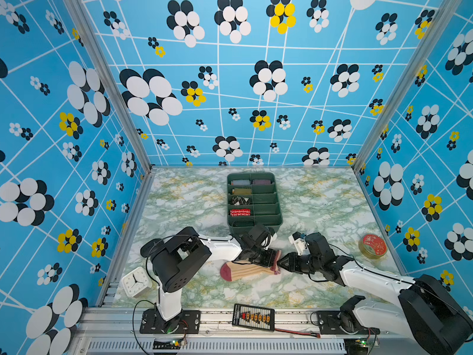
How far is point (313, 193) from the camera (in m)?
1.112
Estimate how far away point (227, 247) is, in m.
0.605
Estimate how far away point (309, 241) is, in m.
0.711
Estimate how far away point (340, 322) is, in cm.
72.8
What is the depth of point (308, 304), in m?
0.792
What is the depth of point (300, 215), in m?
1.026
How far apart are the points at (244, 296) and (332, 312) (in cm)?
31.5
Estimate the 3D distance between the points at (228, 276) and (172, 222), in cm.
36.2
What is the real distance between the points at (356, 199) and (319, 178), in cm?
20.5
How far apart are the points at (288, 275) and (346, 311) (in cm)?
23.5
